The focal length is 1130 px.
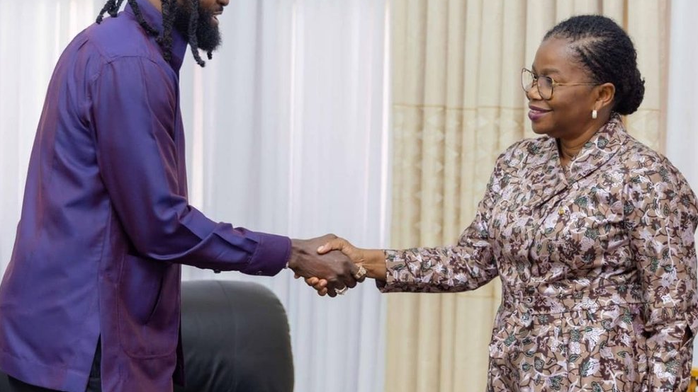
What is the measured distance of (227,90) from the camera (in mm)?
4244

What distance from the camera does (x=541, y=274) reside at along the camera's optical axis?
6.94 ft

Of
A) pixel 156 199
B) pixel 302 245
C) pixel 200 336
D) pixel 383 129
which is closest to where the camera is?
pixel 156 199

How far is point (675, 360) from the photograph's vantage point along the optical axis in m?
2.02

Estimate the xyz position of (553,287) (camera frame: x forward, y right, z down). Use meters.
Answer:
(2.10, 0.38, 0.17)

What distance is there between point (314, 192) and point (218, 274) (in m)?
0.53

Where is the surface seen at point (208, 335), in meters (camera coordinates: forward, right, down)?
(3.15, -0.39, 0.39)

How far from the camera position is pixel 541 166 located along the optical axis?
2233 mm

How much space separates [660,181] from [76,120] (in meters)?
1.05

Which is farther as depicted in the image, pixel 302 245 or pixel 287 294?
pixel 287 294

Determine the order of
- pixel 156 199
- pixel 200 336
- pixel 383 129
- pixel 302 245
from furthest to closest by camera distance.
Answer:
pixel 383 129 > pixel 200 336 > pixel 302 245 > pixel 156 199

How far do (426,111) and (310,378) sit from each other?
1135 millimetres

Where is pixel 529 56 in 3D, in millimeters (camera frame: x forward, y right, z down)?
(3645, 582, -451)

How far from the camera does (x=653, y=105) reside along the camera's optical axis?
342cm

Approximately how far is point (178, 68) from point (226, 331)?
3.93ft

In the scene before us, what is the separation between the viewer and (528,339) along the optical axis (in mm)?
2111

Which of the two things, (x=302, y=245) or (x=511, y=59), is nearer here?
(x=302, y=245)

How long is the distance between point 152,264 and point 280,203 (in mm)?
2213

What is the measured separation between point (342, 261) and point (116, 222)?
0.76 m

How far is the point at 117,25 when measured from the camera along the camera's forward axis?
2021 millimetres

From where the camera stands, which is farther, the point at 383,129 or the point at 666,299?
the point at 383,129

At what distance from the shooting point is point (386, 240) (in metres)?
4.06

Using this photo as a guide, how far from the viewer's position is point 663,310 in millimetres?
2014
